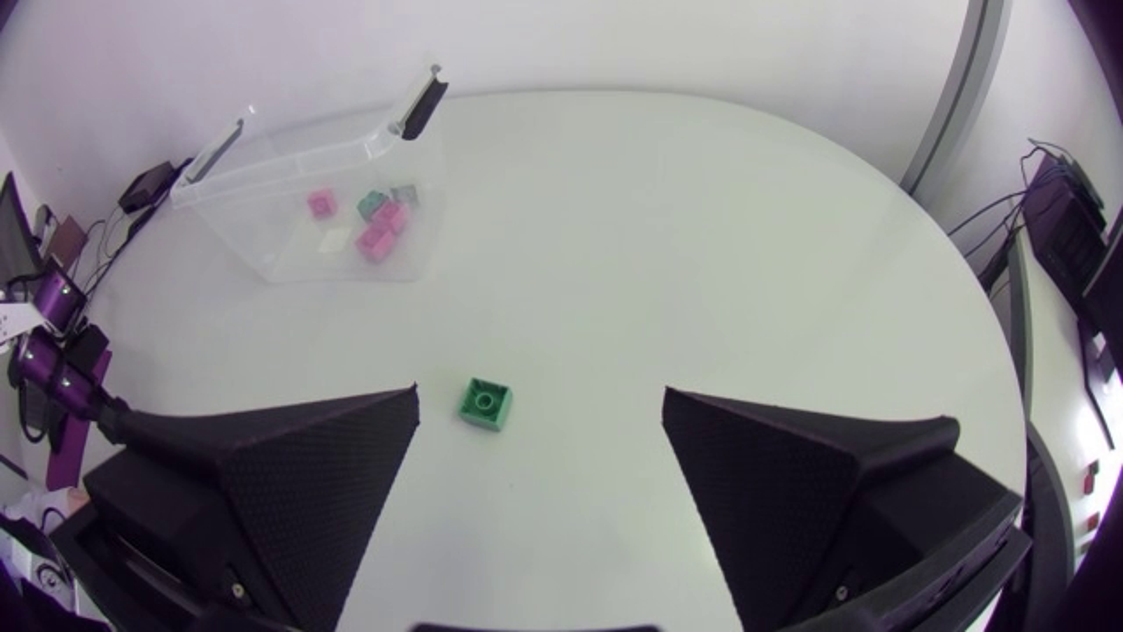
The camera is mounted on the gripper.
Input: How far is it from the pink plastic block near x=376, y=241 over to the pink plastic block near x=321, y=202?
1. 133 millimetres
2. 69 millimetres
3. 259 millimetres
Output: 2
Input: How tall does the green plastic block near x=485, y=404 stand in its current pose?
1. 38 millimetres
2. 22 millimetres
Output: 2
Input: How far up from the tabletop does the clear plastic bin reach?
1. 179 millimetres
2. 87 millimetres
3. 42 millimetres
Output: 1
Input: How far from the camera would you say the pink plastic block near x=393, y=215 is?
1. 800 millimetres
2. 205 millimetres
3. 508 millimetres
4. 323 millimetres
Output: 4
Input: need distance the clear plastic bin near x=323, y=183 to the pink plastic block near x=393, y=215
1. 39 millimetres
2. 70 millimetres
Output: 2
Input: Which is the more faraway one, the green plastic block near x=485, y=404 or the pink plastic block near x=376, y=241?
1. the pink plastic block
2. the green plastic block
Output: 1
